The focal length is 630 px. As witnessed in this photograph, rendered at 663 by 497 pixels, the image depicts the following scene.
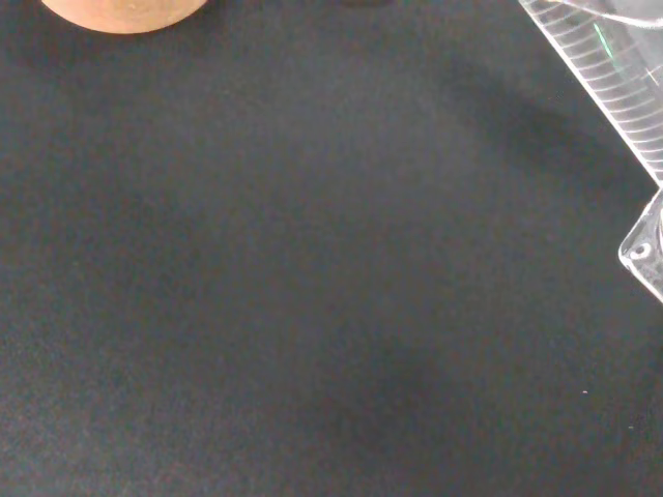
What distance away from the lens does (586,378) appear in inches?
8.97

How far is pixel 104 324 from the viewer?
0.21 metres

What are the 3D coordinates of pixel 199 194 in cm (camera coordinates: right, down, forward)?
(-4.8, -2.0, 22.7)

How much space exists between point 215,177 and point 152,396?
3.10 inches

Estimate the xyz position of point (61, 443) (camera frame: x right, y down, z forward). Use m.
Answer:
(-0.085, 0.061, 0.200)

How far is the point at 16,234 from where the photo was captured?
0.704ft

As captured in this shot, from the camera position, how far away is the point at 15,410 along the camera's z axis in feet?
0.66

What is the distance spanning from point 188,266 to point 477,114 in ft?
0.41

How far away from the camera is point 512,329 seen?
229 mm

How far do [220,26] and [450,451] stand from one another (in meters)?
0.18

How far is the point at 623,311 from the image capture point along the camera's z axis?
0.775ft

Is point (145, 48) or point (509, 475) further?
point (145, 48)

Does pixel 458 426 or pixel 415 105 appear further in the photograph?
pixel 415 105

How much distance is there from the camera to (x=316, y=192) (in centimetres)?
23.3

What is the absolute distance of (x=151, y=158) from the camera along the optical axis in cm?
22.8

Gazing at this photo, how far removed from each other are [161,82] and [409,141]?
95 mm

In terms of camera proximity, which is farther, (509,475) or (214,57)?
(214,57)

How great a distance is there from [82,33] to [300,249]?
11.4 centimetres

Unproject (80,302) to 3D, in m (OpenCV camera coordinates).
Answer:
(-0.084, 0.018, 0.212)

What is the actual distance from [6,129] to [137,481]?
0.13m

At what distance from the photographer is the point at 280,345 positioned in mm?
217
